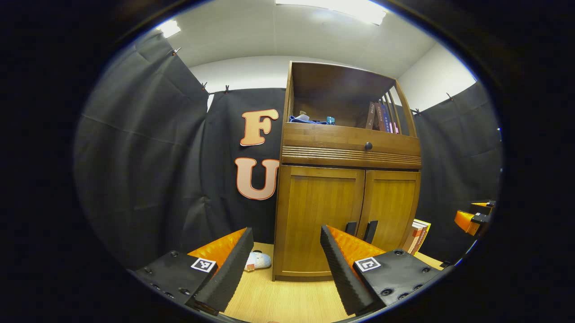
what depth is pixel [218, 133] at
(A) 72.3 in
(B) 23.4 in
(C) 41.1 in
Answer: (C)
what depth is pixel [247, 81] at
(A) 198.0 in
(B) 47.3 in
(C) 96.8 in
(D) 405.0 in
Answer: (B)
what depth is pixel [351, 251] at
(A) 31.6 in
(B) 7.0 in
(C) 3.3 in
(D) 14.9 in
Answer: (C)
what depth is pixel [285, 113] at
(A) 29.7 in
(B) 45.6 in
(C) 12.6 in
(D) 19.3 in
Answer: (D)
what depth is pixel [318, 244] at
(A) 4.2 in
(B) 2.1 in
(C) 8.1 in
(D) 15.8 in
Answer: (D)
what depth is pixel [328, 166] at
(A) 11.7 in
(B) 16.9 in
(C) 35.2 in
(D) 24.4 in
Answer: (B)
